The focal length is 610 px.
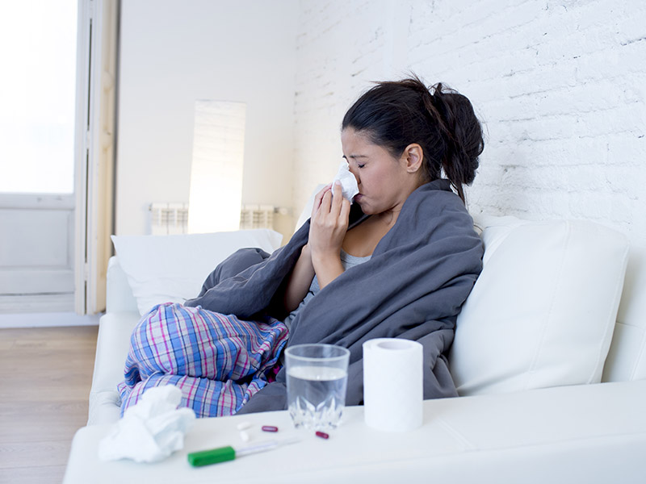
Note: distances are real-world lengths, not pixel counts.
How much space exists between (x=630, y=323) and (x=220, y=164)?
2.52m

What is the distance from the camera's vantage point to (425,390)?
1038mm

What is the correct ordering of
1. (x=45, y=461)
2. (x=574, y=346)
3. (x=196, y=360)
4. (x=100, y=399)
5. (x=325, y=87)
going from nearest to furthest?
(x=574, y=346) → (x=196, y=360) → (x=100, y=399) → (x=45, y=461) → (x=325, y=87)

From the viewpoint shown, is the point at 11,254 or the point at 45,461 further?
the point at 11,254

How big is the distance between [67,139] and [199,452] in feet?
12.3

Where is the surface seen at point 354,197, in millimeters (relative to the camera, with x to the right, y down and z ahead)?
(82, -115, 1562)

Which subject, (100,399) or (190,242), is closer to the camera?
(100,399)

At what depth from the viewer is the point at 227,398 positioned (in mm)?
1258

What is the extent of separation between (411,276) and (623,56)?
2.37 ft

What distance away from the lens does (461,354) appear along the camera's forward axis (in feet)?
3.96

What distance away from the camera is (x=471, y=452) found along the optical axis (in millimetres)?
772

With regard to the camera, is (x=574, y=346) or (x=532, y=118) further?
(x=532, y=118)

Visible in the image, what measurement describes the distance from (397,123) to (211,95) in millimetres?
2801

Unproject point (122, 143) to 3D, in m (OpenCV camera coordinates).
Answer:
(-1.29, -0.63, 3.92)

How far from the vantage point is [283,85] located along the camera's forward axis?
13.7 ft

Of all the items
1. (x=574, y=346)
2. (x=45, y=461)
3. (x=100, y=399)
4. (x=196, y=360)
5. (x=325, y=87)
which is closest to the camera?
(x=574, y=346)

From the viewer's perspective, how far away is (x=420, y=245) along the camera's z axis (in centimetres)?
132

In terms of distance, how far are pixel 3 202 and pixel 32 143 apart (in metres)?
0.42

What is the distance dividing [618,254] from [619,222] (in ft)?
1.16

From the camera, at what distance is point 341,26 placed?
334 centimetres

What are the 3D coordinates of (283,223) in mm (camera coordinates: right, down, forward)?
(-275, -133, 4285)

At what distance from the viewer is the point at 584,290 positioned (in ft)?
3.51

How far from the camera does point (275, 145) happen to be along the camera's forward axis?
13.8ft
